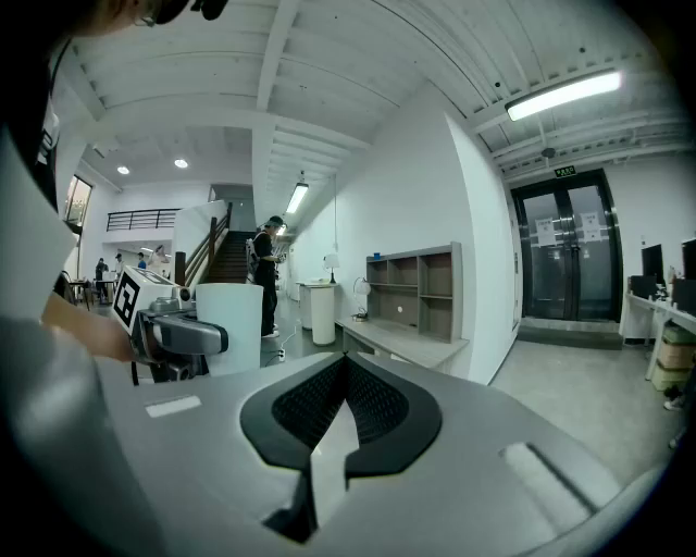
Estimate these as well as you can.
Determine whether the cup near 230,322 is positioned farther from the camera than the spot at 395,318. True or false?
false
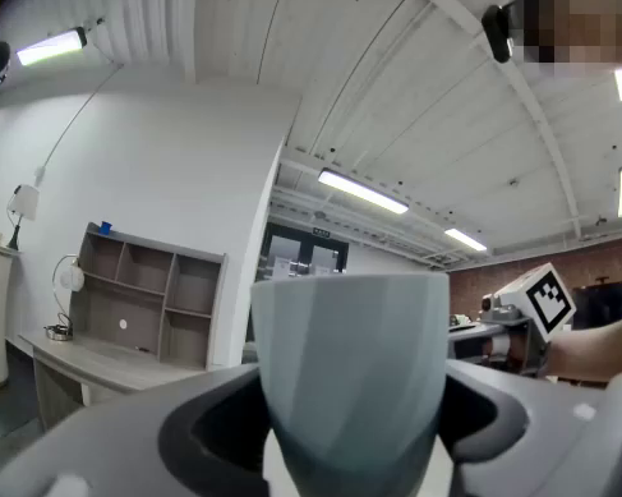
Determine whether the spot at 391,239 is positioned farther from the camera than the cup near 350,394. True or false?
true
